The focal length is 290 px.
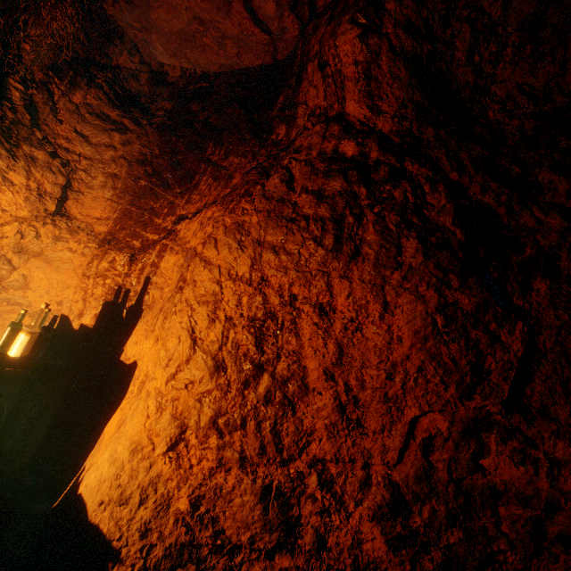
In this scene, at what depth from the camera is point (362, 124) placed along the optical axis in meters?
2.03

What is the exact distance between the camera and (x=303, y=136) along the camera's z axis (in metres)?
2.42

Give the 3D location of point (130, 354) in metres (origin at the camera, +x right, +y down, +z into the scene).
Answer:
(-1.49, 0.67, 2.75)

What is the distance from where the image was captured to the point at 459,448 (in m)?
1.70

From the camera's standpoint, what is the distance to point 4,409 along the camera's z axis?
2.09 metres

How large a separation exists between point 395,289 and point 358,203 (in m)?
0.63

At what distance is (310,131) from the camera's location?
2355 mm

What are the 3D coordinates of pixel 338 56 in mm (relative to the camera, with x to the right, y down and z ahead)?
(368, -1584, 1977)

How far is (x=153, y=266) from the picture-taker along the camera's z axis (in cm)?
296

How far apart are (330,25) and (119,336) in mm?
3243

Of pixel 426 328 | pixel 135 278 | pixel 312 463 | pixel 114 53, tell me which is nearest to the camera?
pixel 426 328

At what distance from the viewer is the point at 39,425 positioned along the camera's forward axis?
2322 mm

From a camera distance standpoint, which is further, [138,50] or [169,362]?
[138,50]

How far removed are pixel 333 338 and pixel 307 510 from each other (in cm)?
110

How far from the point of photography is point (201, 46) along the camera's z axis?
3.12 meters

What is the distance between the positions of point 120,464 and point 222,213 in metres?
2.01

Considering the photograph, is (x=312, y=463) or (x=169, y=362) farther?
(x=169, y=362)

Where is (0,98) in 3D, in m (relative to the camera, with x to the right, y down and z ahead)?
(-2.62, -1.72, 2.63)

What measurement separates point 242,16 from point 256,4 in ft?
0.70

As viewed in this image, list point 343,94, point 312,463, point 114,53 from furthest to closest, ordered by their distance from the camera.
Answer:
point 114,53 → point 343,94 → point 312,463

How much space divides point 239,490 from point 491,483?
4.94 feet

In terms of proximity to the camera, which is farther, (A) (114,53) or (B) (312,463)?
(A) (114,53)

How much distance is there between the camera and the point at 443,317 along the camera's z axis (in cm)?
172
